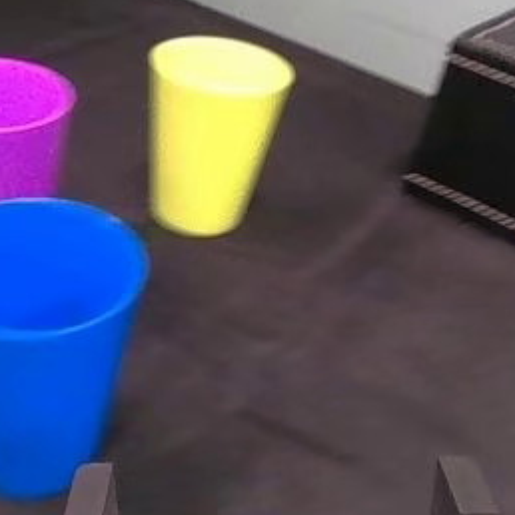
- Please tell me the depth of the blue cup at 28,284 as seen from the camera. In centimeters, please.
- 26.4 centimeters
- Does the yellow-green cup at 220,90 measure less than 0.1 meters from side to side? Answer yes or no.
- yes
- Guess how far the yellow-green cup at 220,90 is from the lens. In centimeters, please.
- 33.4 centimeters
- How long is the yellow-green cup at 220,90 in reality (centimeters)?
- 9.5 centimeters
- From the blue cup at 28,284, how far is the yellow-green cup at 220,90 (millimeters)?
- 123 millimeters
